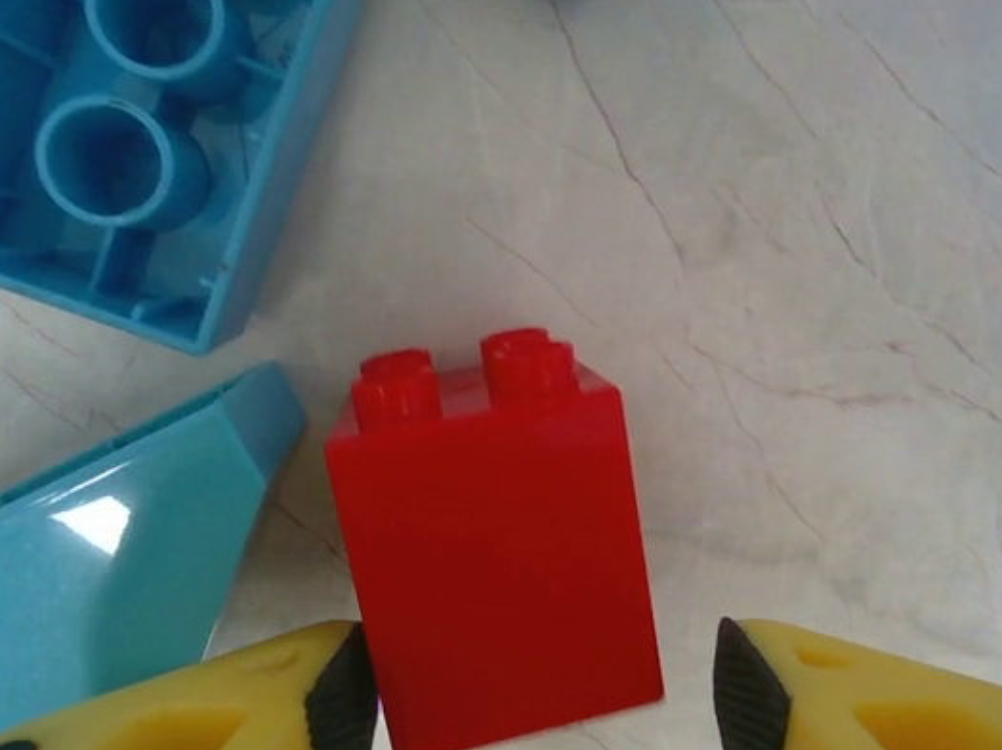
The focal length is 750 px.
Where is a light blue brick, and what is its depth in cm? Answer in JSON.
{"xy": [149, 105], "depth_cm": 8.2}
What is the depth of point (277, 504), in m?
0.107
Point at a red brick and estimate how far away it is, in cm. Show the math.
Location: (493, 556)
Edges: (350, 570), (636, 504)
Size in pixels = √((636 − 350)² + (570 − 504)²) = 294 px
Physical size ≈ 3.1 cm
Depth = focal length × physical size ÷ size in pixels = 750 × 3.1 ÷ 294 = 7.9 cm
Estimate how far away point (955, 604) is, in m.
0.129
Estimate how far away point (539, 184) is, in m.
0.106
